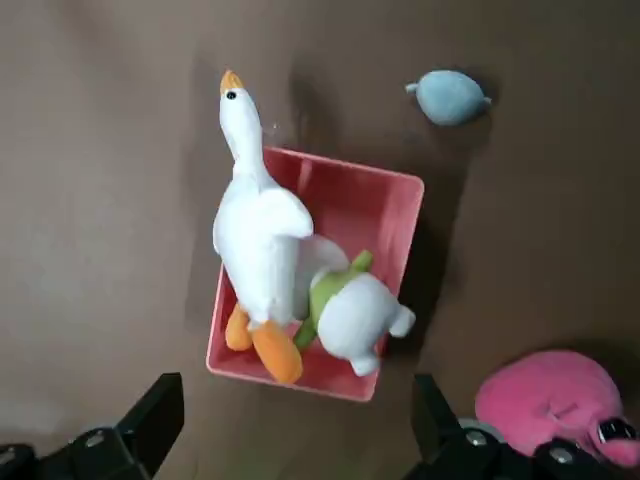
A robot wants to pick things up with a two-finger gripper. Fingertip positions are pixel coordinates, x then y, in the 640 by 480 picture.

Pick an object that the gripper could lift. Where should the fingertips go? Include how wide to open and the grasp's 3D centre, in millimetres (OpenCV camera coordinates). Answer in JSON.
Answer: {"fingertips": [[421, 116], [473, 75]], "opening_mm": 90, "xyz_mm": [177, -205, 542]}

